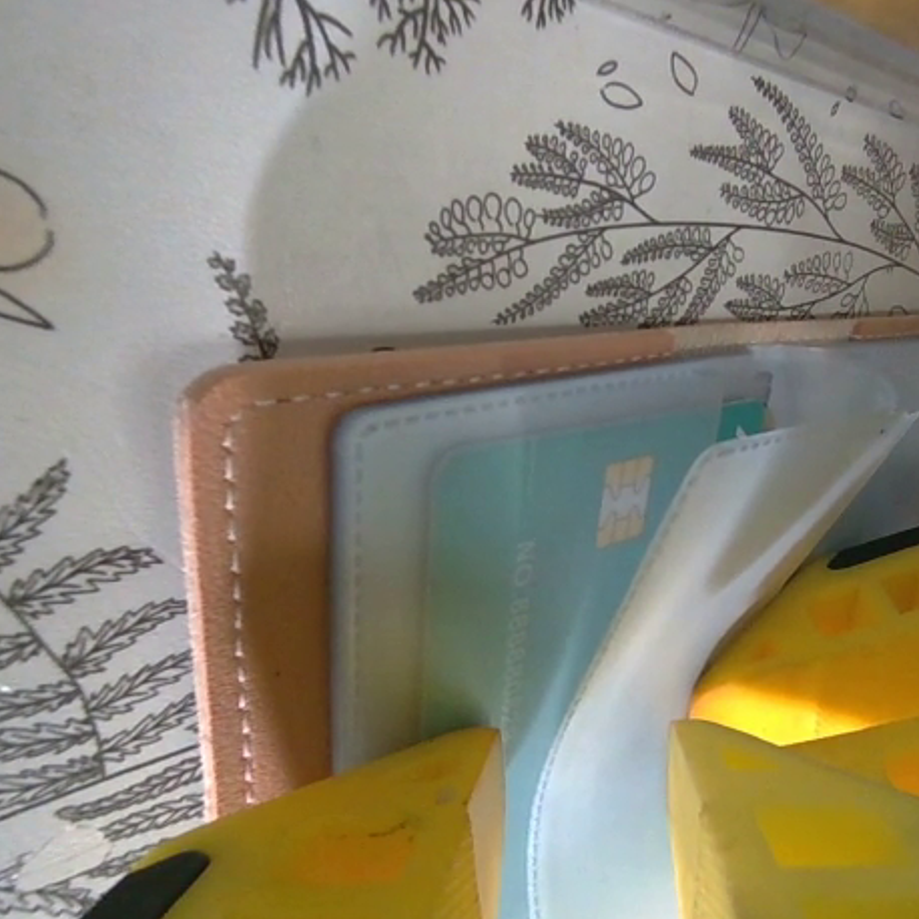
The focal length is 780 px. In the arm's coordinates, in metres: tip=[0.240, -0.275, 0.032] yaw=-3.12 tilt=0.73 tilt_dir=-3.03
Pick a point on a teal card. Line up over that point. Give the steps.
Teal card: at (528, 576)
Spot straight below the gripper: (523, 712)
Offset right in the image ≈ 0.000 m
Offset up in the image ≈ 0.021 m
Image right, in the arm's axes = (cos(yaw), sin(yaw)) = (cos(-3.12), sin(-3.12)) = (-1.000, -0.022)
Image up, in the arm's axes = (-sin(yaw), cos(yaw)) = (0.022, -1.000)
Move = offset right × image right + offset up × image up = 0.000 × (-1.000, -0.022) + 0.021 × (0.022, -1.000) = (0.000, -0.021) m
Goal = tip + move = (0.240, -0.275) + (0.000, -0.021) = (0.240, -0.296) m
Length of the move = √(0.000² + (-0.021)²) = 0.021 m
Already lined up (within 0.02 m)? 0.021 ≥ 0.02, so no
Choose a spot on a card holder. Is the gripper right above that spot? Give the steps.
Card holder: at (247, 576)
Spot straight below the gripper: (523, 712)
Offset right in the image ≈ -0.030 m
Offset up in the image ≈ 0.032 m
Image right, in the arm's axes = (cos(yaw), sin(yaw)) = (cos(-3.12), sin(-3.12)) = (-1.000, -0.022)
Image up, in the arm's axes = (-sin(yaw), cos(yaw)) = (0.022, -1.000)
Move = offset right × image right + offset up × image up = -0.030 × (-1.000, -0.022) + 0.032 × (0.022, -1.000) = (0.031, -0.031) m
Goal = tip + move = (0.240, -0.275) + (0.031, -0.031) = (0.271, -0.306) m
Length of the move = √(0.031² + (-0.031)²) = 0.044 m
Lined up (within 0.02 m)? 0.044 ≥ 0.02, so no
